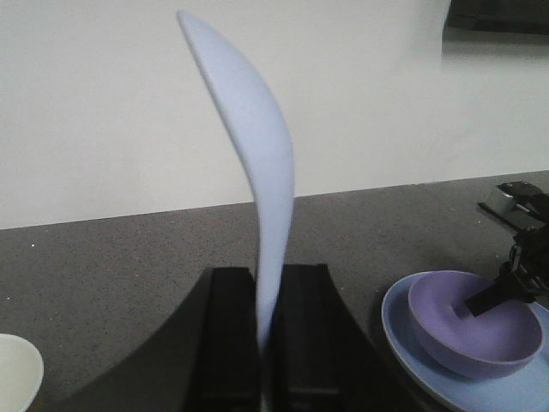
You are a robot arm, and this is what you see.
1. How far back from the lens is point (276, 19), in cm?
approximately 63.6 cm
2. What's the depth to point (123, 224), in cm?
approximately 67.2 cm
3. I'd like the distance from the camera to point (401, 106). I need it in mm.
approximately 788 mm
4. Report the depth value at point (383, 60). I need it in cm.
approximately 73.0 cm
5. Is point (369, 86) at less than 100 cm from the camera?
yes
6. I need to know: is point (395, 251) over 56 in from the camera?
no
